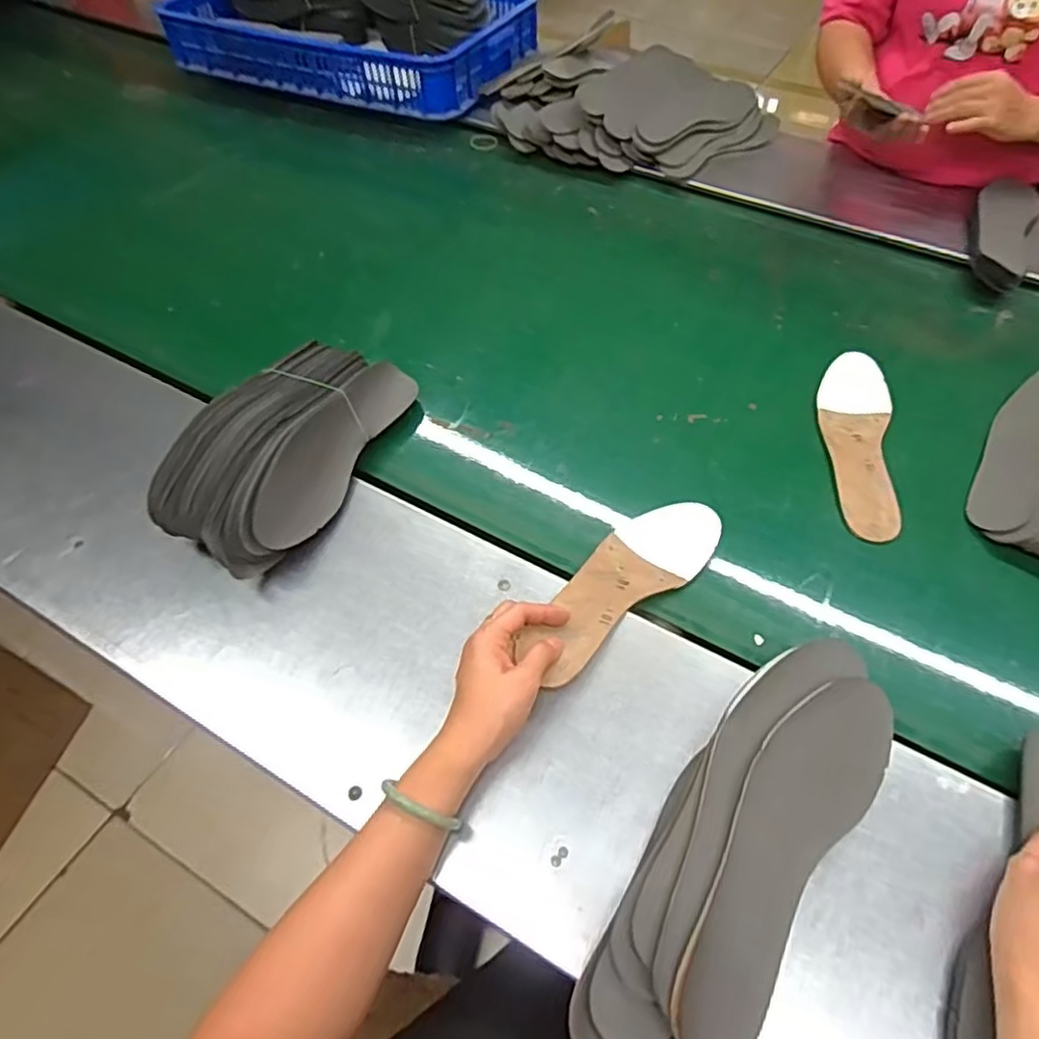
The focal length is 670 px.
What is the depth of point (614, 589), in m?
0.596
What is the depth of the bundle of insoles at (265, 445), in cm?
64.0
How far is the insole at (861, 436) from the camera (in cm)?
72.8
